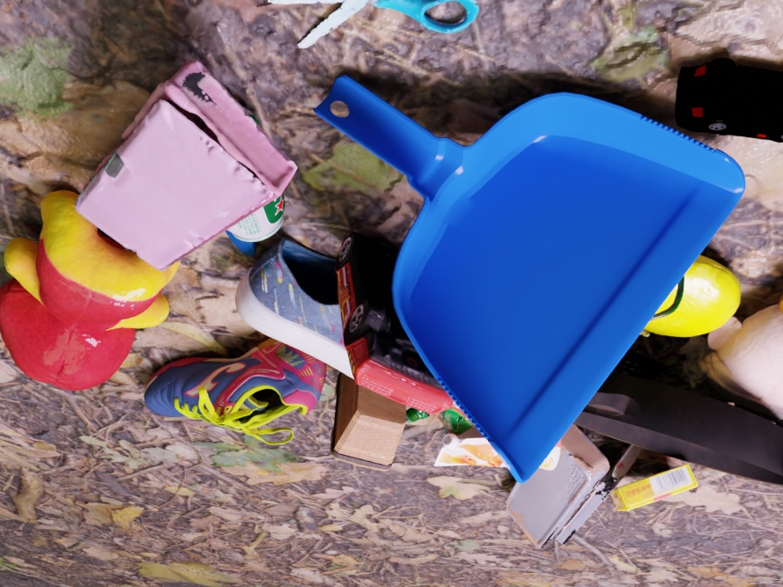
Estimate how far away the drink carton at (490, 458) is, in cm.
83.6
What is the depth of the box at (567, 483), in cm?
94.1
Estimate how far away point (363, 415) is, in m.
0.766
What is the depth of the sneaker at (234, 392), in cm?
83.3
